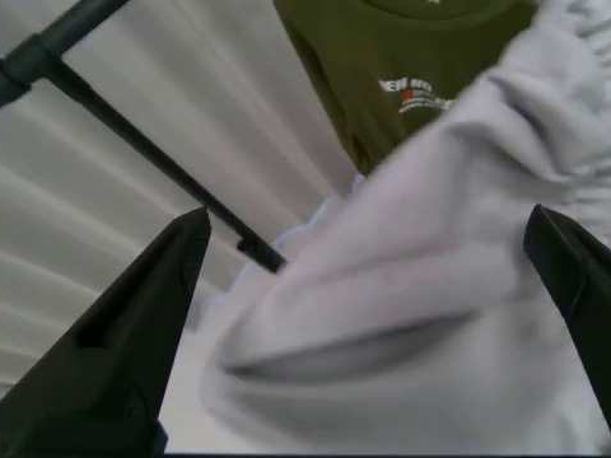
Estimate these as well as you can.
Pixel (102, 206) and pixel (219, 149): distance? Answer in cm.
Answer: 38 cm.
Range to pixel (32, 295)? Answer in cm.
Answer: 133 cm.
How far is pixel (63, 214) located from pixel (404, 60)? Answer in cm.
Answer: 107 cm.
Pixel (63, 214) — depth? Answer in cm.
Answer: 122 cm.
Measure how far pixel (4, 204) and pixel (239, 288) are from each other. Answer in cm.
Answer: 81 cm.
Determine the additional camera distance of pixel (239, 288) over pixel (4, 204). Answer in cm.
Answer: 54 cm.
